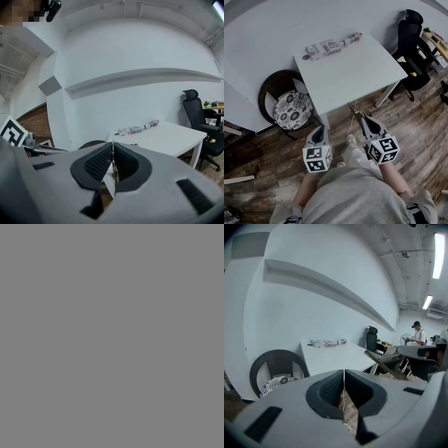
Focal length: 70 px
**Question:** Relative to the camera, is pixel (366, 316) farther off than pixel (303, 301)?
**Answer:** yes

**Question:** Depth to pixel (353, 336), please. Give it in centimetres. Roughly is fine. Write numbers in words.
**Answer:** one hundred twenty-two centimetres

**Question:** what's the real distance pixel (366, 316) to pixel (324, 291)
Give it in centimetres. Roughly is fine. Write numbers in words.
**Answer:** one hundred centimetres

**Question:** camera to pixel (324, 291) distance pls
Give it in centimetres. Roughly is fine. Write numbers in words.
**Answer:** seventy-four centimetres

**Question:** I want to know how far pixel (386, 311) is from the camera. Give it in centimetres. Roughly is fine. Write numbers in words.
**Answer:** one hundred sixty-four centimetres

